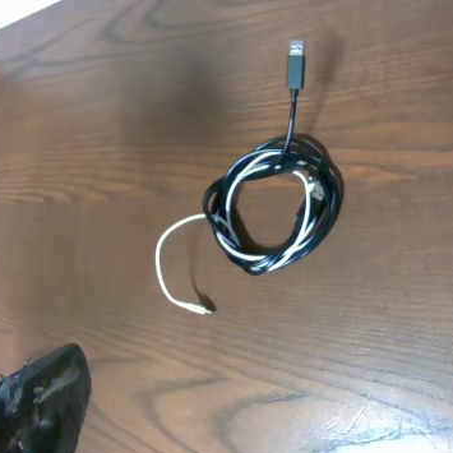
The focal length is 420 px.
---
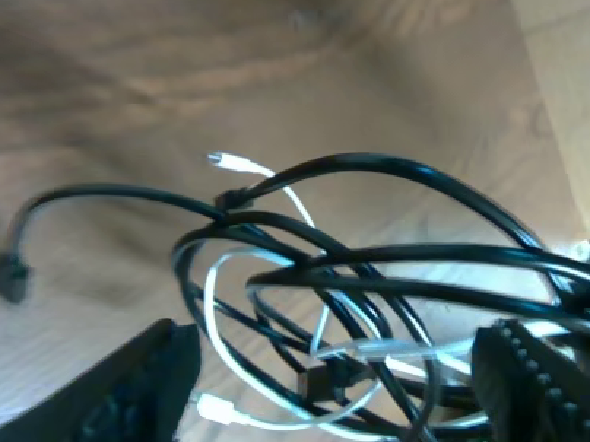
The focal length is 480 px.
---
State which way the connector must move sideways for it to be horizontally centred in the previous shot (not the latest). left
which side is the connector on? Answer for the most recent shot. left
